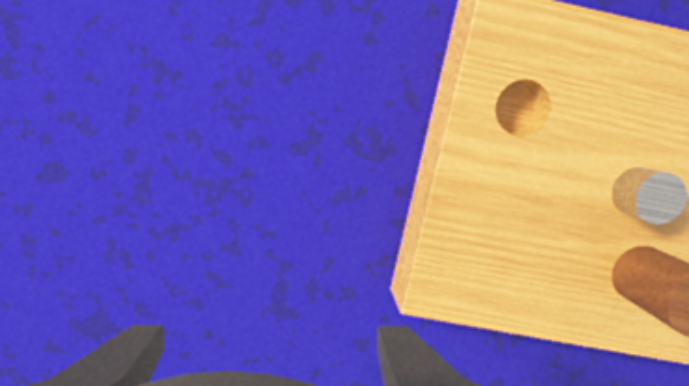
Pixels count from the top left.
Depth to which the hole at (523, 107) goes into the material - 0.5 inches
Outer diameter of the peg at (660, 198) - 0.7 inches
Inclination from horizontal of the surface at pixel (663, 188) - 0 degrees
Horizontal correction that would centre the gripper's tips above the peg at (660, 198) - 4.9 inches
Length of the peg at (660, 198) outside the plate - 0.5 inches
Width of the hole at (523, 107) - 0.7 inches
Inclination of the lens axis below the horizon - 79 degrees
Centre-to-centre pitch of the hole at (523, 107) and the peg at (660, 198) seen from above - 2.0 inches
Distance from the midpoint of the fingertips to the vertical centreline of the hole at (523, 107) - 3.8 inches
